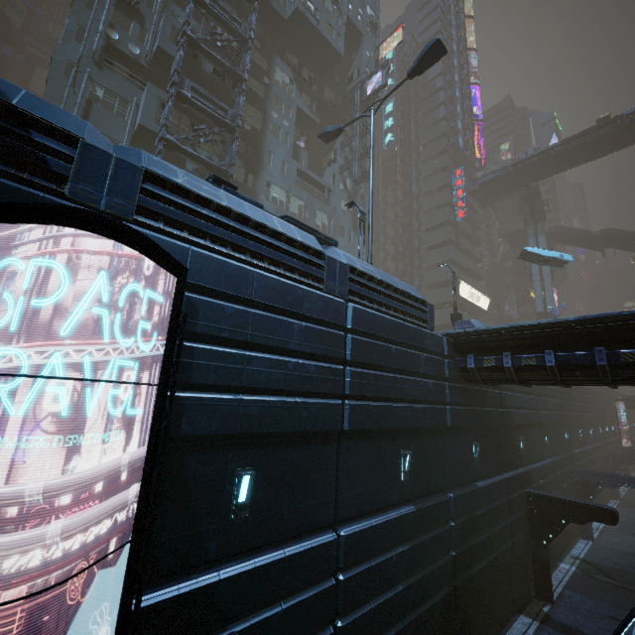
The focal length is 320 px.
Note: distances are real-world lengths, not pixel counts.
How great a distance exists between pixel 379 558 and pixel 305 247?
8.87 metres

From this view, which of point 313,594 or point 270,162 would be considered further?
point 270,162

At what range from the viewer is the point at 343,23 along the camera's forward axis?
32.5 meters

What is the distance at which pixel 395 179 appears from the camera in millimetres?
54844

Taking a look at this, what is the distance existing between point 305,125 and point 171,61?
1461 cm

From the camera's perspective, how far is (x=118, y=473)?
513cm

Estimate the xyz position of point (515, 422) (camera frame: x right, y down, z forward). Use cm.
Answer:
(1097, 580, 1759)

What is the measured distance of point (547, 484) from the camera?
19.9 metres

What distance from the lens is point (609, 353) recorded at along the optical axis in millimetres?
9992

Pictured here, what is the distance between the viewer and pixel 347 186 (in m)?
34.3

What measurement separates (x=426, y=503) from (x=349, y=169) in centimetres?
3292

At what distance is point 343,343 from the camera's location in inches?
351

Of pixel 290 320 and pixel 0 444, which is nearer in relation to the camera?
pixel 0 444

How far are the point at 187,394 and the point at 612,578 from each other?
26.8 m

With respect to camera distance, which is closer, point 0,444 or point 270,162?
point 0,444

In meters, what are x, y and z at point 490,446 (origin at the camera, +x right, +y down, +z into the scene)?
(8.36, 6.25, 15.34)

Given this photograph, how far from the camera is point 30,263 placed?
4.59 meters

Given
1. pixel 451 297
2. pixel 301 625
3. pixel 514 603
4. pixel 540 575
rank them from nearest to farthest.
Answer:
pixel 301 625 < pixel 514 603 < pixel 540 575 < pixel 451 297

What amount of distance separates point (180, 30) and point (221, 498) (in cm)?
2767

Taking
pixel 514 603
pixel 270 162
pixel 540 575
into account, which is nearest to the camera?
pixel 514 603

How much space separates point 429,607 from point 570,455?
22457 mm

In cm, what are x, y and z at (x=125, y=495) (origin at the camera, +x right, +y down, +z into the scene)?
(-312, 289, 515)

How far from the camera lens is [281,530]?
699cm
